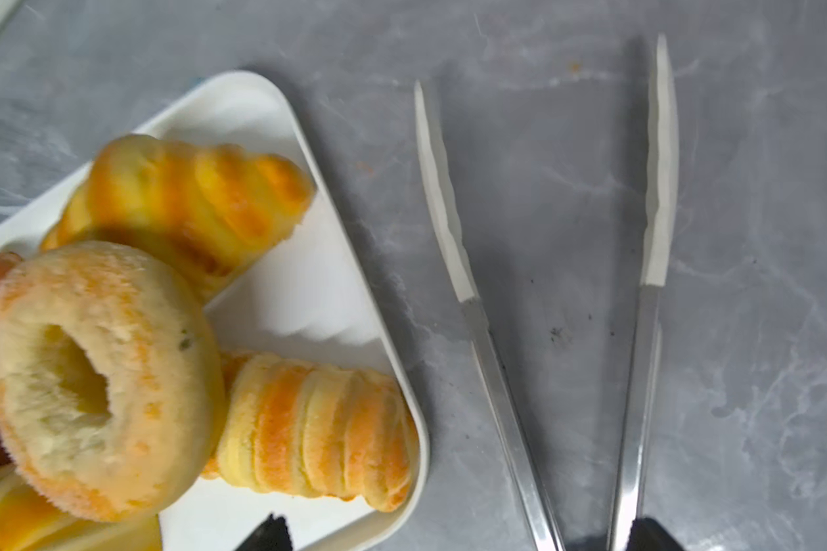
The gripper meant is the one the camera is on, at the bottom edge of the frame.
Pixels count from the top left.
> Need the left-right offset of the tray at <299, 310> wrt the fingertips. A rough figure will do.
left: 72mm
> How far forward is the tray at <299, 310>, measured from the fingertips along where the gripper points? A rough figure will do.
125mm
